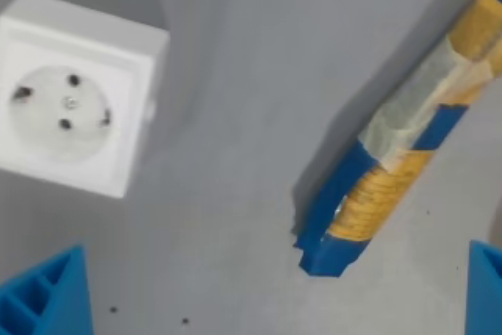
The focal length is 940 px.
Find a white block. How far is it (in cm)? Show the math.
Position in the image: (74, 69)
Endpoints: (47, 178), (89, 8)
Span in the image = √((89 - 47)² + (178 - 8)²) = 175 px
Actual span ≈ 7.5 cm
Distance from the camera = focal length × actual span / span in the image = 940 × 7.5 / 175 = 40.3 cm
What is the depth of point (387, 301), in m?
0.467
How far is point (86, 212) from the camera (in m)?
0.446
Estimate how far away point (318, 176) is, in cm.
43.8
